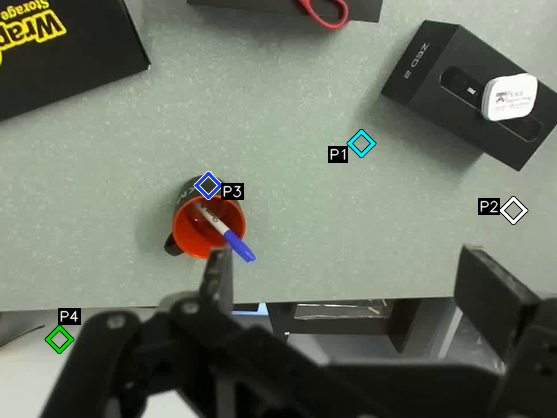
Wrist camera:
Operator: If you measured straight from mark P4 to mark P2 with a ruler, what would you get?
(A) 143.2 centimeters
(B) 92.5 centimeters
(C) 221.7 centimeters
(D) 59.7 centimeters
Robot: (B)
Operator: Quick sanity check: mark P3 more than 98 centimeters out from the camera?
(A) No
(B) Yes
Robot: (A)
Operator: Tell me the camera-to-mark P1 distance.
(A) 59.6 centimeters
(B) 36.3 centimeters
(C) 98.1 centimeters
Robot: (A)
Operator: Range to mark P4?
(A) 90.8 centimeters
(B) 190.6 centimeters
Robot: (A)
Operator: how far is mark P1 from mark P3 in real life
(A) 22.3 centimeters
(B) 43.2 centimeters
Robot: (A)
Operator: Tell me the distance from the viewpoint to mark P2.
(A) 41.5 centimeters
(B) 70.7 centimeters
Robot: (B)
